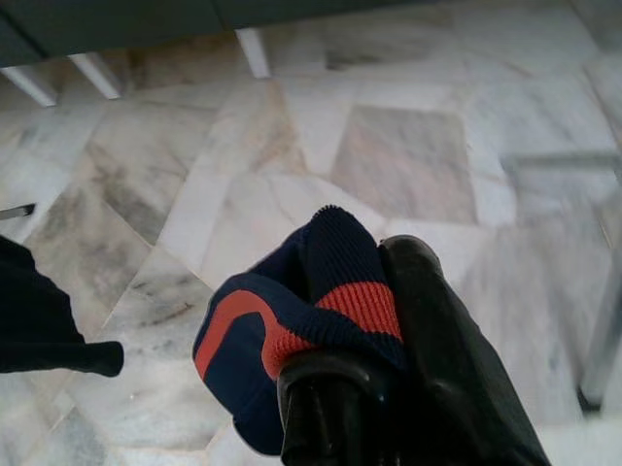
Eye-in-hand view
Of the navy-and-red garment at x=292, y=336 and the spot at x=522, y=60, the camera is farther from the spot at x=522, y=60.
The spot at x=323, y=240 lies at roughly 76 millimeters from the camera.
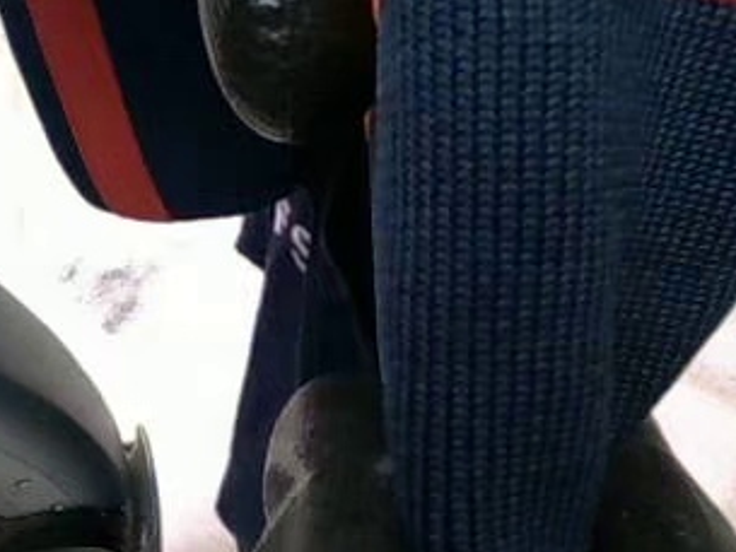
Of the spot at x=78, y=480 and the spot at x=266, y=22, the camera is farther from the spot at x=78, y=480.
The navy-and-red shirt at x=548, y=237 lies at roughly 60 millimeters from the camera.
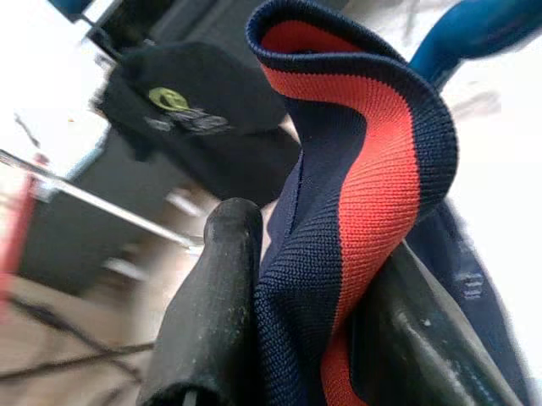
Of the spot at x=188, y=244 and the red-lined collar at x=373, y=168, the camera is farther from the spot at x=188, y=244.
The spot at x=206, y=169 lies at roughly 898 millimeters from the camera.
